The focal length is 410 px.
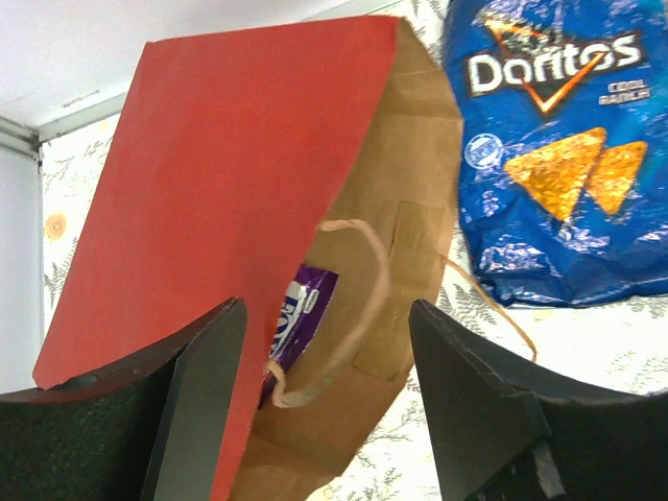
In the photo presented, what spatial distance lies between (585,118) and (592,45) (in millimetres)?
65

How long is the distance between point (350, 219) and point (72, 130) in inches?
16.30

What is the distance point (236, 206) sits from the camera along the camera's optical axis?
0.737 ft

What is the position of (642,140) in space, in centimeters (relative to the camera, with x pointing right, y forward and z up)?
(23.4, 30.6, 8.9)

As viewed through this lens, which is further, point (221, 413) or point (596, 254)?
point (596, 254)

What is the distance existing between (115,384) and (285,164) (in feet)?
0.53

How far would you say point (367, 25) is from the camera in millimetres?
216

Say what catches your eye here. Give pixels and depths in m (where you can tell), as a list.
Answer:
- cord handle (382, 280)
- purple packet (300, 316): 0.367 m

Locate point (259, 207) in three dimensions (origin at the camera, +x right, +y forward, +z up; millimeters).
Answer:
(-41, 216, 26)

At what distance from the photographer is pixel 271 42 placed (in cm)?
24.5

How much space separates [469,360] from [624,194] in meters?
0.30

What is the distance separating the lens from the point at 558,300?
0.29 meters

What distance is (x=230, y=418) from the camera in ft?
0.62

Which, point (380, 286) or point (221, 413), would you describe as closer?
point (221, 413)

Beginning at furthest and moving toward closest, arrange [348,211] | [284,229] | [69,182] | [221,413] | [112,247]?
[69,182], [348,211], [112,247], [284,229], [221,413]

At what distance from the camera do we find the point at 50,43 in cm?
42.9

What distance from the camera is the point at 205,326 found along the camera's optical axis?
0.370 ft

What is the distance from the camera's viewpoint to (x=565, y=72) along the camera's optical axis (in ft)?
1.08
